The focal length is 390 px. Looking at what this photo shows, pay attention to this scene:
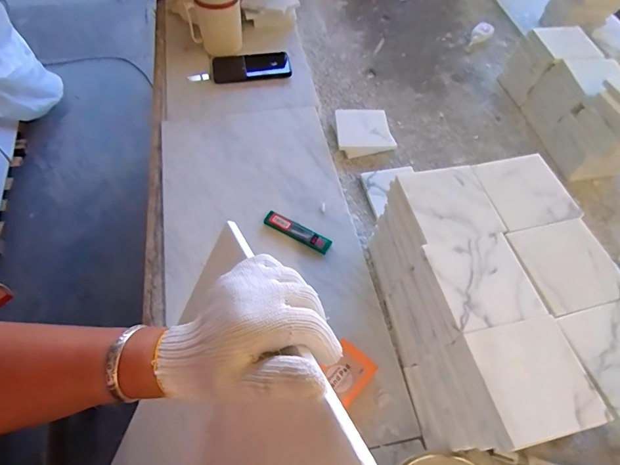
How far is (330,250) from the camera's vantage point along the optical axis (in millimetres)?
628

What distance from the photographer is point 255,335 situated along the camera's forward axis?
25.3 cm

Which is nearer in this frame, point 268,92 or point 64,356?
point 64,356

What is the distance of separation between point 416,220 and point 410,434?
0.270m

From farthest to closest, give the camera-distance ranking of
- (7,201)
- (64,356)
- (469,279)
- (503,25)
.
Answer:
(7,201)
(503,25)
(469,279)
(64,356)

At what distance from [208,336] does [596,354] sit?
368 millimetres

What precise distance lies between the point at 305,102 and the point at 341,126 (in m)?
0.108

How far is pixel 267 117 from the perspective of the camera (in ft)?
2.487

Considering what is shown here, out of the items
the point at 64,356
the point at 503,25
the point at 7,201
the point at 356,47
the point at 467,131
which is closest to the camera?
the point at 64,356

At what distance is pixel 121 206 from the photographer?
1.723 meters

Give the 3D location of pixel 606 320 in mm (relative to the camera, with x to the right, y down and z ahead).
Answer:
(299, 89, 405)

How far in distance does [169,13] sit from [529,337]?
1.021 metres

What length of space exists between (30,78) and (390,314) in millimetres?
1856

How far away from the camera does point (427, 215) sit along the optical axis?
45.7cm

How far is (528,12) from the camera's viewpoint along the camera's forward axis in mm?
1071

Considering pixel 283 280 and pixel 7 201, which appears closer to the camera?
pixel 283 280

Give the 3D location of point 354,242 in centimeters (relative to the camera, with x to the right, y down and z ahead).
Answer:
(7.2, 1.7, 64.4)

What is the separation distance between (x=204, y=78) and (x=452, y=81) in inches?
21.84

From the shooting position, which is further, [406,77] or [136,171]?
[136,171]

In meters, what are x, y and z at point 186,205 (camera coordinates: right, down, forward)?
(-0.210, -0.046, 0.658)

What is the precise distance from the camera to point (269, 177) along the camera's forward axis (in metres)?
0.700

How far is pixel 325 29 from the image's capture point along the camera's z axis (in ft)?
3.147

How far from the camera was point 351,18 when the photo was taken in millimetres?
999
